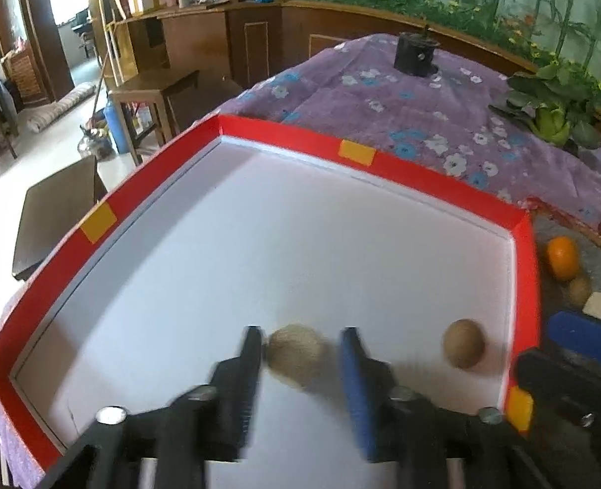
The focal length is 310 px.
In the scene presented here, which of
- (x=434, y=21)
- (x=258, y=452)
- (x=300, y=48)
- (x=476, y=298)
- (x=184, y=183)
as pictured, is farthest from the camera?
(x=300, y=48)

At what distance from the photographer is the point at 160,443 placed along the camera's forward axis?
0.180 feet

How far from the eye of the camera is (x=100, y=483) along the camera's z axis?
0.039 m

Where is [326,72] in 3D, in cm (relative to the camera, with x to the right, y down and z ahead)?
(3.4, -22.6, 35.7)

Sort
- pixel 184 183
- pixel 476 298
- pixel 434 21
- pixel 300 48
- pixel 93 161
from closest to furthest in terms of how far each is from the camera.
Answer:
pixel 476 298
pixel 184 183
pixel 93 161
pixel 434 21
pixel 300 48

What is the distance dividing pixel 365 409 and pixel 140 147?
1658mm

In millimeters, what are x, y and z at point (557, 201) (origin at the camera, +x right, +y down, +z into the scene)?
(258, -49, 227)

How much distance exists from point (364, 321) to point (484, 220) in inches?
4.90

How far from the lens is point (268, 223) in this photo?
0.625 ft

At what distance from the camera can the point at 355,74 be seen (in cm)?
37.1

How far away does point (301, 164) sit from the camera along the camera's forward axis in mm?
231

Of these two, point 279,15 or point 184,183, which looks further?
point 279,15

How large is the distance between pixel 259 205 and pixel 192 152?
8.3 centimetres

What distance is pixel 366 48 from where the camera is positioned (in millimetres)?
441

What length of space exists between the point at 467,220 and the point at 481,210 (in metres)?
0.014

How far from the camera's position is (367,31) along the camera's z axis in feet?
3.340

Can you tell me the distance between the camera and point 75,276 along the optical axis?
15.7 centimetres

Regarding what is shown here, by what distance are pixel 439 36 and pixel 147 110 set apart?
4.978 ft

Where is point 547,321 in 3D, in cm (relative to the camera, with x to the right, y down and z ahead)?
(16.4, 4.8, 14.9)

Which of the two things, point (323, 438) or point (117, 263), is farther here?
point (117, 263)

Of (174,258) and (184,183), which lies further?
(184,183)

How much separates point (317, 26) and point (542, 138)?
113.8cm

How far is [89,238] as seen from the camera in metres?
0.164
